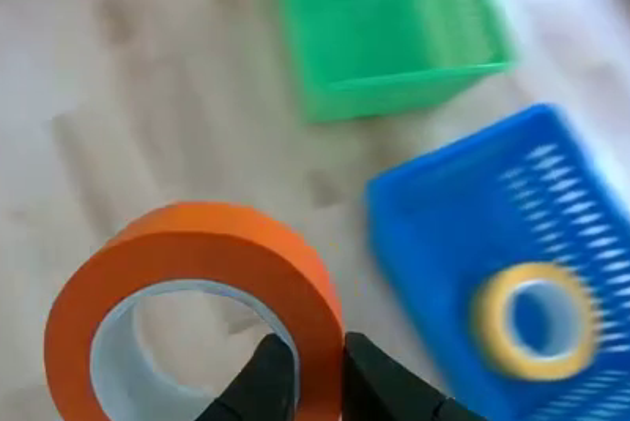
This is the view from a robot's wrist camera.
Q1. how wide the yellow tape roll @ (553,363) is, in cm? Reply in plain English.
A1. Edge to edge, the yellow tape roll @ (553,363) spans 6.0 cm.

Q2. Which is nearer to the camera, would you say: the orange tape roll @ (210,246) or the blue basket @ (496,204)? Reply in plain English.
A2. In the depth comparison of the orange tape roll @ (210,246) and the blue basket @ (496,204), the closer one is the orange tape roll.

Q3. Using depth, how far is the blue basket @ (496,204) from the orange tape roll @ (210,246), in cm? Reply in plain English.
A3. From the blue basket @ (496,204) to the orange tape roll @ (210,246) it is 24.5 cm.

